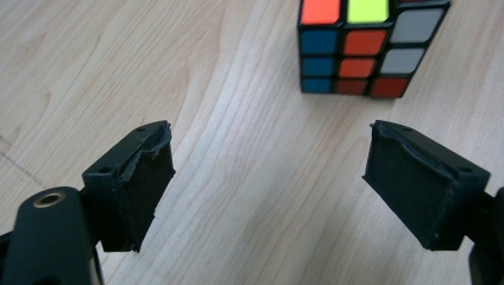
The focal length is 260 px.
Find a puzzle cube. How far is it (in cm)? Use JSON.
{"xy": [364, 38], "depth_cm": 11.8}
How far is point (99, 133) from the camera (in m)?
0.183
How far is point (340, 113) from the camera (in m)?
0.155
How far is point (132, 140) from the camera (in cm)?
8.3
